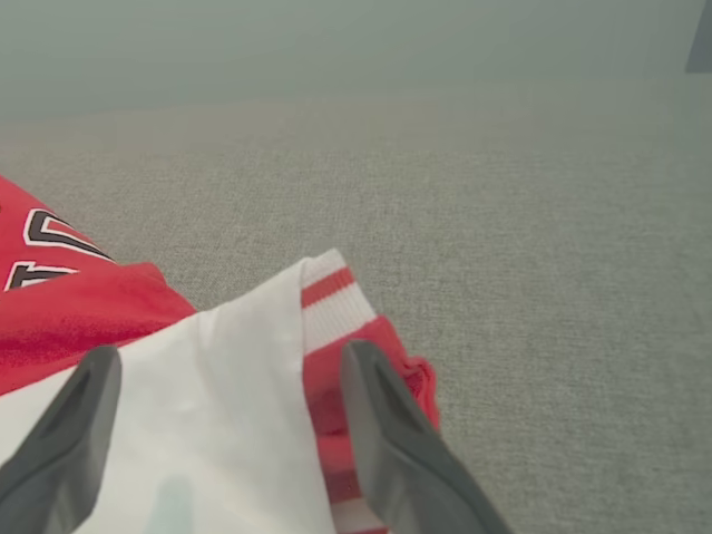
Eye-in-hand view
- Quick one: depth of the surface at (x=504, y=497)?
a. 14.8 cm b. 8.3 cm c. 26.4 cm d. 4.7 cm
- a.
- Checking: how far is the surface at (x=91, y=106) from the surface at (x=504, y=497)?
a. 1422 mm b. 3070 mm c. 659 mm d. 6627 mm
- c.
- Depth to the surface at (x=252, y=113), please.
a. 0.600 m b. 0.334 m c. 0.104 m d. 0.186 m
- b.
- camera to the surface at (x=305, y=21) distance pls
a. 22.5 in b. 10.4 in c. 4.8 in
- a.
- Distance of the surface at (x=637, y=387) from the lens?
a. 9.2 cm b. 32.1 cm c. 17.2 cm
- c.
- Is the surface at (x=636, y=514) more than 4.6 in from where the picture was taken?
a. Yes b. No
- a.
